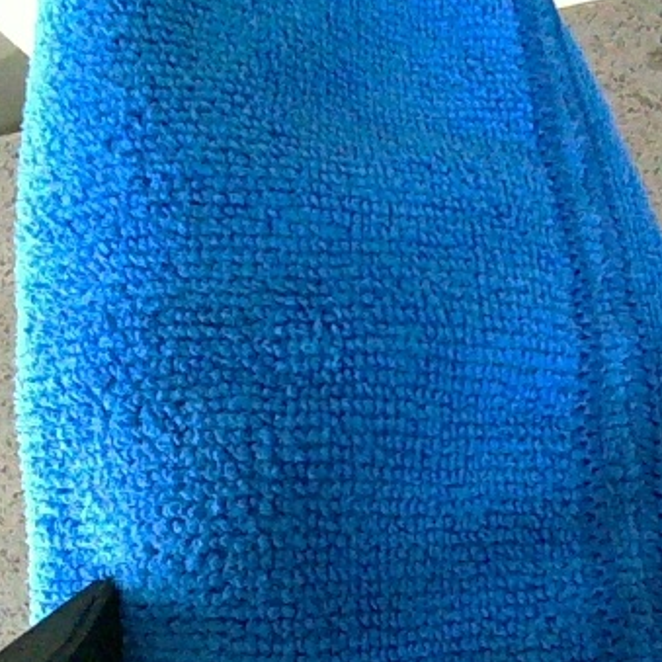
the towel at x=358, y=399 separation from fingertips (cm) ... 2.9
